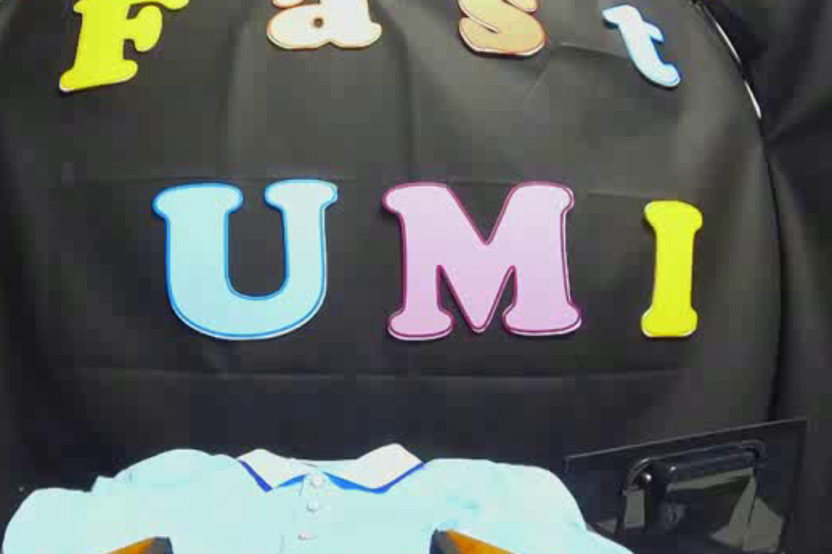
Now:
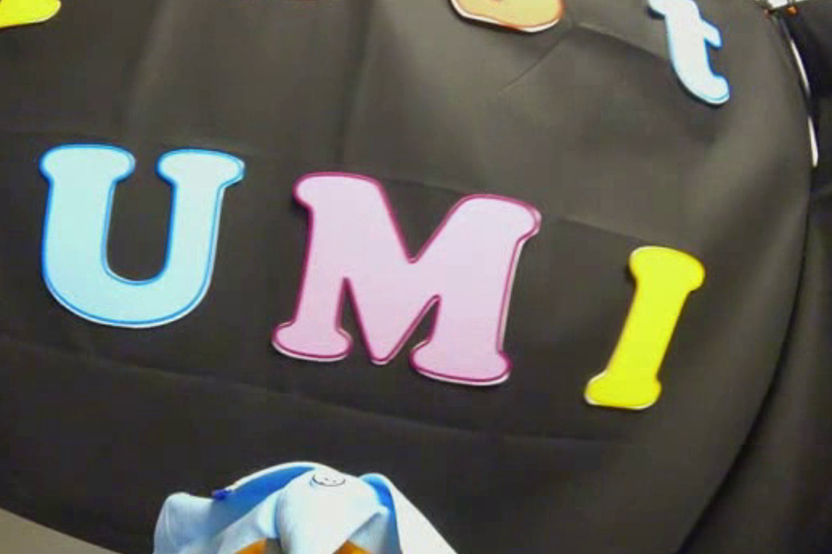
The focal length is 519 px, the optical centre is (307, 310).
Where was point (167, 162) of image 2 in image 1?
[272, 192]
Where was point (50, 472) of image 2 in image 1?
hidden
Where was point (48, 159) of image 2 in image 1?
[161, 200]
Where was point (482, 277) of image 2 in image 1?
[542, 246]
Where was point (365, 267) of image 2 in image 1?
[452, 254]
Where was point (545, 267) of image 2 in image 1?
[585, 231]
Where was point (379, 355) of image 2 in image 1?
[478, 324]
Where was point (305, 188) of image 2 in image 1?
[392, 199]
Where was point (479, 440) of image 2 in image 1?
[570, 383]
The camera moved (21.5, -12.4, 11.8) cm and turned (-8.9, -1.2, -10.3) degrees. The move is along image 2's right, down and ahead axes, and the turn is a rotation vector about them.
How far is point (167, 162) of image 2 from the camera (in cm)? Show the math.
Match in image 1: (272, 192)
Lens distortion: too large to triangulate
Estimated depth ~ 68.9 cm
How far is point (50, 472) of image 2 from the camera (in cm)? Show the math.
Match in image 1: hidden, so can't triangulate
Estimated depth ~ 79.5 cm
